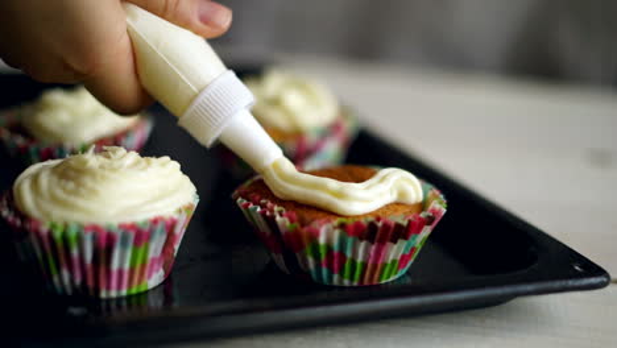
Input: Can you measure the swirl of frosting near column 103, row 187 to the white piping bag near column 198, row 87, in cm?
Output: 5.3 centimetres.
Input: How far away does the baked cupcake top near column 326, row 214 sit from the point where this was shot, in cm?
Output: 35.1 centimetres.
Input: What distance separates the white piping bag near column 198, row 87 from the camera, in cm?
Output: 36.1 centimetres.
Input: Let me know the depth of the striped cupcake liner near column 344, row 241. I need it in cm.
Output: 34.7 centimetres.
